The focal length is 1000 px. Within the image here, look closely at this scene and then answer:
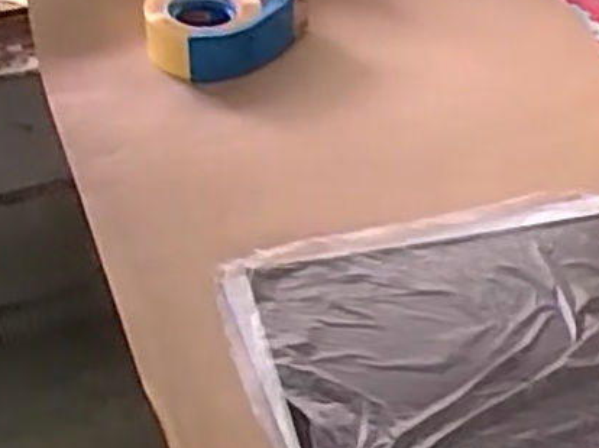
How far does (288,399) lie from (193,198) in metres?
0.257

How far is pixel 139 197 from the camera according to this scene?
93.3 cm

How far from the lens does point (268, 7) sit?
105.7 cm

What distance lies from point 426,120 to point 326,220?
7.91 inches

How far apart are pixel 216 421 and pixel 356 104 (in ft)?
1.412

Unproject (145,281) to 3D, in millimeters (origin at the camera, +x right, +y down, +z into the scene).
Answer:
(-127, 48, 852)

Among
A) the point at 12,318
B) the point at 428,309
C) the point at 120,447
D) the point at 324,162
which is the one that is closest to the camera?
the point at 428,309

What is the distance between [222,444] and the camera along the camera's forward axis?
725 millimetres

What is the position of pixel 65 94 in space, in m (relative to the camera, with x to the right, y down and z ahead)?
(-0.228, -0.127, 1.020)

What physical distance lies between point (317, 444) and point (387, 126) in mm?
409

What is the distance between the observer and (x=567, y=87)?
1071 millimetres

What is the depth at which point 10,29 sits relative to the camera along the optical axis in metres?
1.365

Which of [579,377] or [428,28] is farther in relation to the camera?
[428,28]

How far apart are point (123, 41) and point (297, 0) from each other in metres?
0.186

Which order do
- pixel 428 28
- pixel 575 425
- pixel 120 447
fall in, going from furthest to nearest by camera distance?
pixel 120 447 → pixel 428 28 → pixel 575 425

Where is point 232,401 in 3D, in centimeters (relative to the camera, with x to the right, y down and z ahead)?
(-5.0, 13.2, 75.5)

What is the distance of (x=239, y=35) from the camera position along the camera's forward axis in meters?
1.050

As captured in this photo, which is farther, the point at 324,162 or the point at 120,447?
the point at 120,447

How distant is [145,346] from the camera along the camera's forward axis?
0.800 m

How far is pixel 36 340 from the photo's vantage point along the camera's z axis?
1.561 metres

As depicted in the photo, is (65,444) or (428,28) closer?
(428,28)

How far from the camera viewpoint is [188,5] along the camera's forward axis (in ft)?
3.461

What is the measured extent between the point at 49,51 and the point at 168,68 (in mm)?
119
